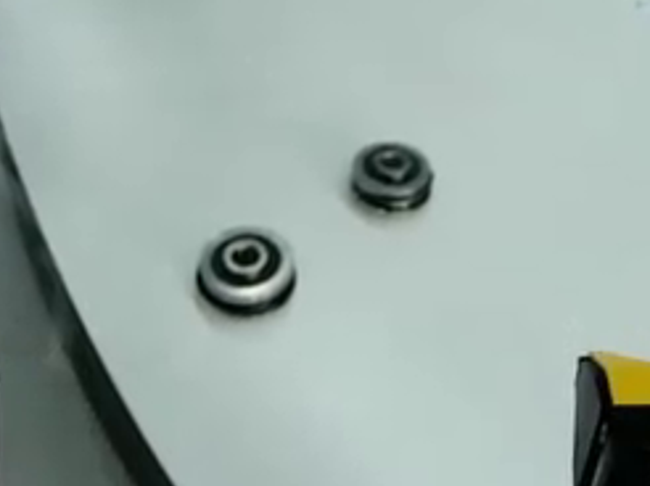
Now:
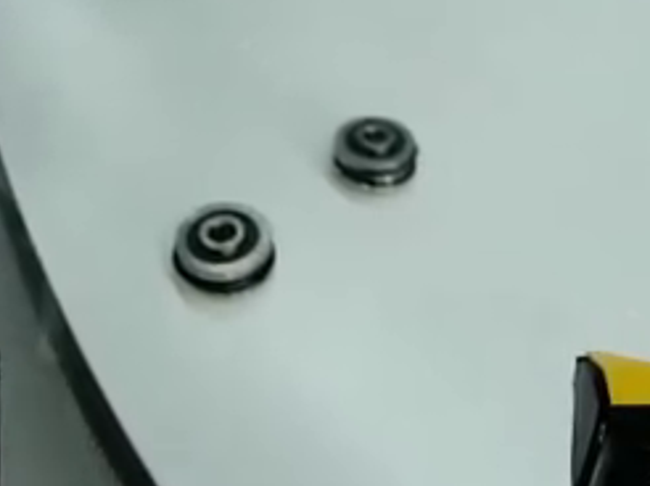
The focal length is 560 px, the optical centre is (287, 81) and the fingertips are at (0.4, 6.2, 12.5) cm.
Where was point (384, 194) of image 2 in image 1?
[400, 218]
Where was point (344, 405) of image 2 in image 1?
[363, 424]
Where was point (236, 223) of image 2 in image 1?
[259, 247]
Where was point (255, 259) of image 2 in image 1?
[277, 282]
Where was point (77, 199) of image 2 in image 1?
[95, 217]
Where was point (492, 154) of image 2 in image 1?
[504, 178]
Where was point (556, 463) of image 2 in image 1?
[558, 472]
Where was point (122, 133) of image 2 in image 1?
[140, 153]
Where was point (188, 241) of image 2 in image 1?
[212, 264]
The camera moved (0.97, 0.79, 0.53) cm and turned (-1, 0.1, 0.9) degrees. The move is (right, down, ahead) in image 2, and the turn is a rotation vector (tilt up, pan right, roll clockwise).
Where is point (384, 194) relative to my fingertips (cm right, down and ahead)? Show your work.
Match in image 1: (400, 218)
Lens distortion: too large to triangulate
Estimated depth: about 27.3 cm
Right of the camera: about 4.9 cm
Down from the camera: about 5.6 cm
Offset = (right, down, depth) - fingertips = (4.9, 5.6, 27.3) - (0.4, 6.2, 12.5) = (4.5, -0.6, 14.8) cm
Would closing now pinch that exact spot? no
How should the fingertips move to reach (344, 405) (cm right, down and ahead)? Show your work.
Match in image 1: (363, 424)
Lens distortion: too large to triangulate
Estimated depth: about 18.2 cm
Right of the camera: about 2.1 cm
Down from the camera: about 12.0 cm
Offset = (right, down, depth) - fingertips = (2.1, 12.0, 18.2) - (0.4, 6.2, 12.5) = (1.7, 5.8, 5.7) cm
Would closing now pinch that exact spot? no
